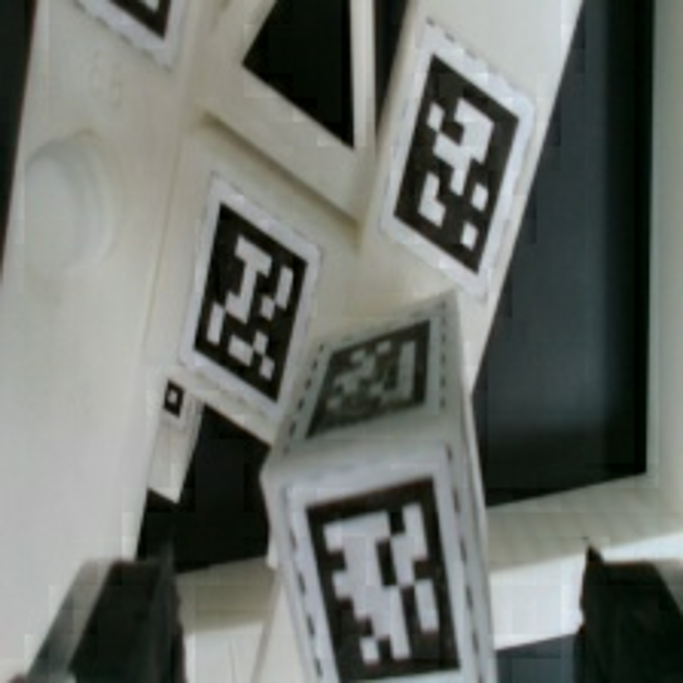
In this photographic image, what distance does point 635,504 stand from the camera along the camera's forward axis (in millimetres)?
209

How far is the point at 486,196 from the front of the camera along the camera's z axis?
0.100m

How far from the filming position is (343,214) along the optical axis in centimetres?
10.8

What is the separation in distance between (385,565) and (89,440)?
0.239ft

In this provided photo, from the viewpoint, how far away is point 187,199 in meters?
0.101

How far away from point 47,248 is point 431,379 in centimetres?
6.8

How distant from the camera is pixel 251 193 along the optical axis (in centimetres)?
10.1

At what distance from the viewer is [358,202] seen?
0.108 m

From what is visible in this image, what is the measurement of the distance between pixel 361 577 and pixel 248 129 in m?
0.061

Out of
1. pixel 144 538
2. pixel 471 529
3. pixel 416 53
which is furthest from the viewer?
pixel 144 538

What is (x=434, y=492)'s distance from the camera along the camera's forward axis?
68 mm

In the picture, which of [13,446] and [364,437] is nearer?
[364,437]

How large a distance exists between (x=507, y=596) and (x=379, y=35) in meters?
0.137

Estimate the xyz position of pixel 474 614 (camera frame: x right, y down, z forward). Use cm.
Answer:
(1.9, 2.4, 7.4)

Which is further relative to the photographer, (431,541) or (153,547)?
(153,547)

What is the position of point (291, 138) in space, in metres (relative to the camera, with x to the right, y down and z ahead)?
(-0.012, -0.024, 0.106)

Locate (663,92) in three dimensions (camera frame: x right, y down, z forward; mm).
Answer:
(123, -53, 188)

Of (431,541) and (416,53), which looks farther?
(416,53)

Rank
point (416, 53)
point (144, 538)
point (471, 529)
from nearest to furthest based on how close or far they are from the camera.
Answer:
point (471, 529) < point (416, 53) < point (144, 538)

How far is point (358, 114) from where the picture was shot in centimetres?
10.6

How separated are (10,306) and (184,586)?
5.46 inches

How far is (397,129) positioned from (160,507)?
17.3 cm

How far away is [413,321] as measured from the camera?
8.8 centimetres
